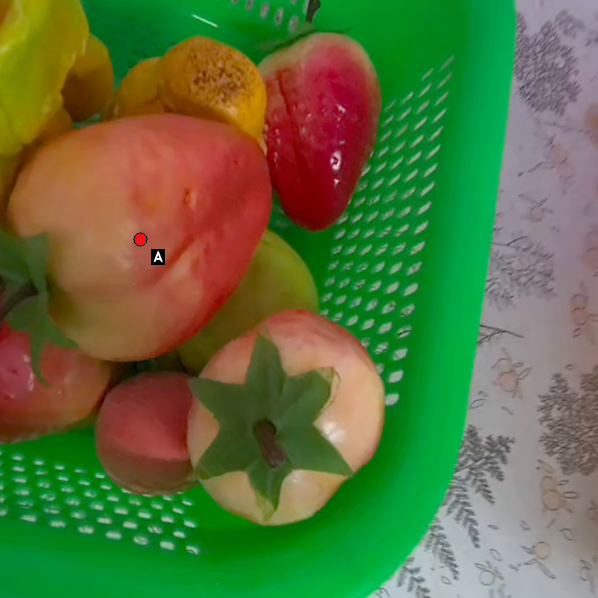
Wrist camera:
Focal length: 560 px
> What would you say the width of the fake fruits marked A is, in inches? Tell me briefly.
Best guess: 2.6in.
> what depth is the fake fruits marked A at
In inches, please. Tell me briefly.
It's roughly 5.3in from the lens.
